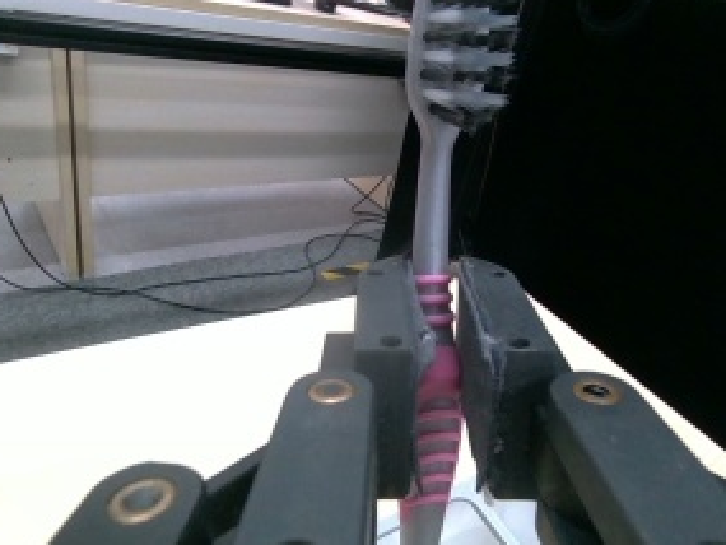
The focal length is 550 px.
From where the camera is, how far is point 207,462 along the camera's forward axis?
0.359m

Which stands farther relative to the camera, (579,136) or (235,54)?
(579,136)

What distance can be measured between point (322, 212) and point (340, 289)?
0.398 m

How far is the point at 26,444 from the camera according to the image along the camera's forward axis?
34.4 centimetres

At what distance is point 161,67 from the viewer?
1.348 meters

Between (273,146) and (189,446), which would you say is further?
(273,146)

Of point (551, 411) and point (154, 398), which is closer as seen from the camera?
point (551, 411)

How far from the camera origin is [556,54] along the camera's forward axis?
130.8 cm

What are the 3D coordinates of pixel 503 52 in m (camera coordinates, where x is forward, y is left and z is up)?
(0.091, -0.023, 0.037)

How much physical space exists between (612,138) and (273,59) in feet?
2.486

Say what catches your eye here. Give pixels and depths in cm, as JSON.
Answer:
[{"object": "toothbrush", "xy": [439, 207], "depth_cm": 10.2}]

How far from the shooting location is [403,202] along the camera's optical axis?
163.7 centimetres

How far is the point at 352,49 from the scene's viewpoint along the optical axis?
121.8cm

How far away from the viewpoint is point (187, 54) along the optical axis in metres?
0.973

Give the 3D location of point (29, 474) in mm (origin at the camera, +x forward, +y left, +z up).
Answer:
(327, 195, -118)

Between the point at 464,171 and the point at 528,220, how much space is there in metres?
0.218

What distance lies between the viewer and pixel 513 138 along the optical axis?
145.5 centimetres

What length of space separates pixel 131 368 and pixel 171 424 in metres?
0.063
